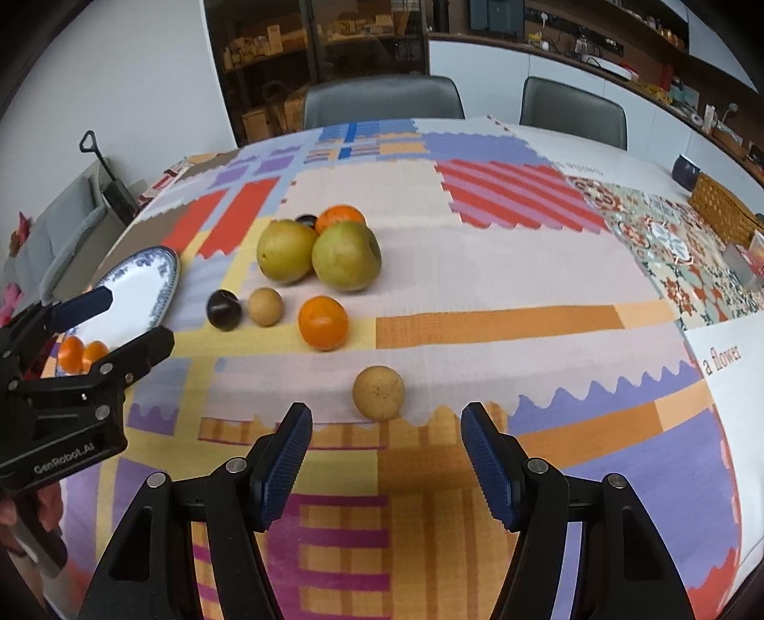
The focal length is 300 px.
Tell me if the small tan fruit at (377, 388) would slide into a 2 inches opening without touching the sides. Write 1 for yes and 0 for no.
1
How far does the small tan fruit at (377, 388) lie from the point of view of this shot?
It's 5.6 inches away.
